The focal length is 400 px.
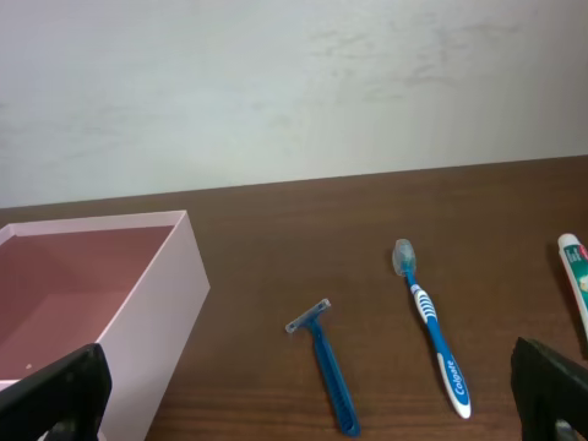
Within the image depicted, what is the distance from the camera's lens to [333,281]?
0.400 meters

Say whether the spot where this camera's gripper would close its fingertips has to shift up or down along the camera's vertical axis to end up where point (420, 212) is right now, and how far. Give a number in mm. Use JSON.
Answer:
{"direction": "up", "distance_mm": 44}

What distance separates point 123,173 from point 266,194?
25.2cm

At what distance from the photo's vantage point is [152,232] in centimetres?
38.3

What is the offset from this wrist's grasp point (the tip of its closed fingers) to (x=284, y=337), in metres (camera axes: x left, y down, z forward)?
(0.009, 0.066, 0.246)

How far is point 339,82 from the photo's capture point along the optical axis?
0.563m

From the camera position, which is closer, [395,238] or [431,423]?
[431,423]

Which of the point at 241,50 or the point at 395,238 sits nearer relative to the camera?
the point at 395,238

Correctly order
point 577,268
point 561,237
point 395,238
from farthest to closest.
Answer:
point 395,238 > point 561,237 > point 577,268

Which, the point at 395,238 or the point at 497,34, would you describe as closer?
the point at 395,238

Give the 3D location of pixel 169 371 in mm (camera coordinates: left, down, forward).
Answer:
(100, 122, 320)

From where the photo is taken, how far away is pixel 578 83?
1.747 ft

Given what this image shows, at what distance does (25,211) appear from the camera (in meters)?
0.689

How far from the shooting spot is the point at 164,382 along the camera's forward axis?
312 mm

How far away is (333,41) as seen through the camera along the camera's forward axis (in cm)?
53.7

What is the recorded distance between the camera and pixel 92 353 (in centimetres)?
9.1

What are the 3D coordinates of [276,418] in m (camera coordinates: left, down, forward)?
(0.012, 0.137, 0.276)

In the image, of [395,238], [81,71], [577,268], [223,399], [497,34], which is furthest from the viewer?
[81,71]

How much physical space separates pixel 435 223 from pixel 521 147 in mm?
236

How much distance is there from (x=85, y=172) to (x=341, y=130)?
1.416 feet

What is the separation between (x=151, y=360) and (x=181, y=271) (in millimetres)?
87

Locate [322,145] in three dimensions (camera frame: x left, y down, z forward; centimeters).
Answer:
(-4.5, -11.6, 61.1)

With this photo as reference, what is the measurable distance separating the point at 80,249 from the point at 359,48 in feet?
1.398

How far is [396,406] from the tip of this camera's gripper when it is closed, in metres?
0.209

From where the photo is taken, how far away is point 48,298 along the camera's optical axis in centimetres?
43.5

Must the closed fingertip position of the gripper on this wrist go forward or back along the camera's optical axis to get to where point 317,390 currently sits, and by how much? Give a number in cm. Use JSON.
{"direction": "forward", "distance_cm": 19.6}

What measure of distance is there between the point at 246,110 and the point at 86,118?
0.257 m
